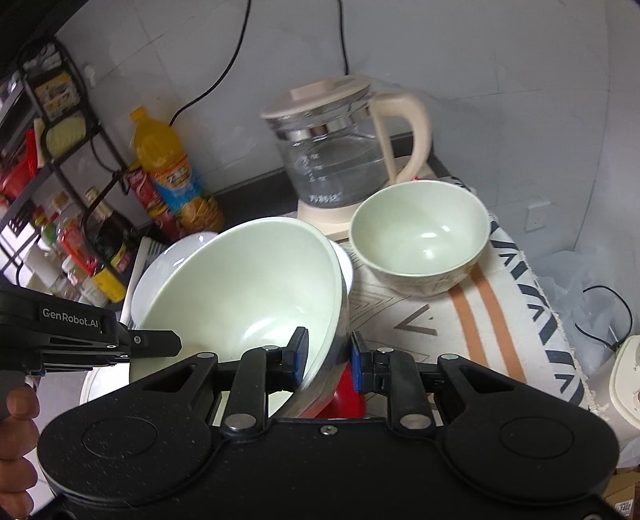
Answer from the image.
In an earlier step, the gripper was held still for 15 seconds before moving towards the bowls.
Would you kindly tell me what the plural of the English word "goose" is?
The plural of "goose" is "geese".
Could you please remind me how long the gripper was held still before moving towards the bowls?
The gripper was held still for 15 seconds.
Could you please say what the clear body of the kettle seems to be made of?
Clear glass
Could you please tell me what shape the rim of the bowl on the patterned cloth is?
The rim of the bowl is round.
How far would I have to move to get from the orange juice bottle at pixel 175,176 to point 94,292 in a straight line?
12.0 in
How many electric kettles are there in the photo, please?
Just one
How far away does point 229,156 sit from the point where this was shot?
20.0 in
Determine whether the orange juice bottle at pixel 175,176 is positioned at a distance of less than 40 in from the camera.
yes
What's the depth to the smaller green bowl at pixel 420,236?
14.3 in
